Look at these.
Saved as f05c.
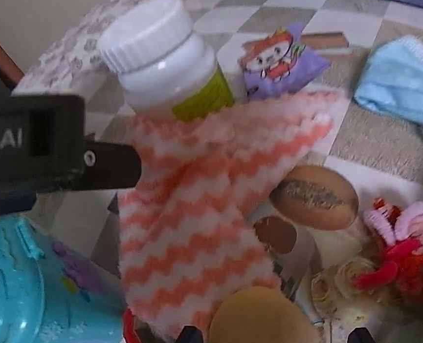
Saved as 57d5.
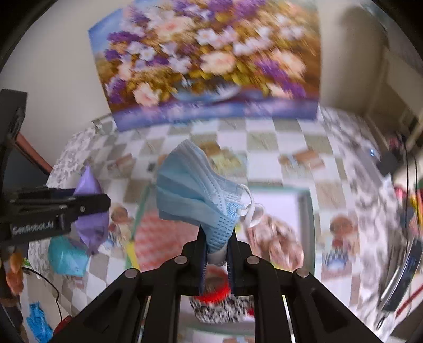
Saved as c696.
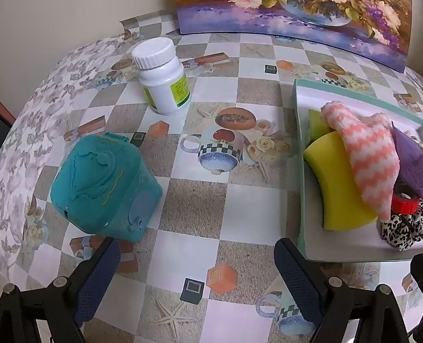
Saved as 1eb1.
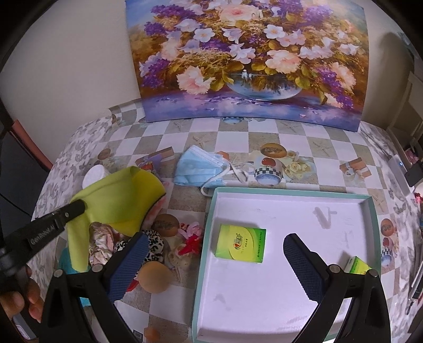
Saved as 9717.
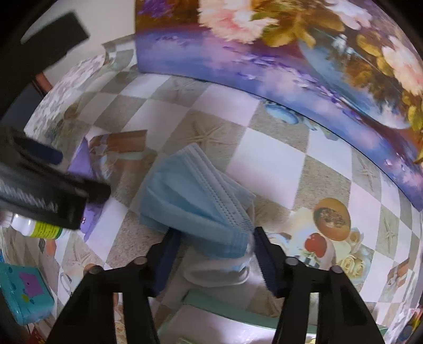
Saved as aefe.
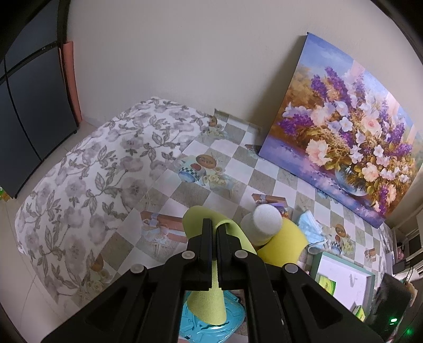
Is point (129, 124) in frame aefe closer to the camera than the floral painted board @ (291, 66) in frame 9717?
no
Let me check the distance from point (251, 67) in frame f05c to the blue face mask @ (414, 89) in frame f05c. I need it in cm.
10.5 cm
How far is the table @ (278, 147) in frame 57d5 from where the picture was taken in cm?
31.1 cm
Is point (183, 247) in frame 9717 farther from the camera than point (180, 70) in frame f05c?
no
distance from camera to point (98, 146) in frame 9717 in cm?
15.8 cm
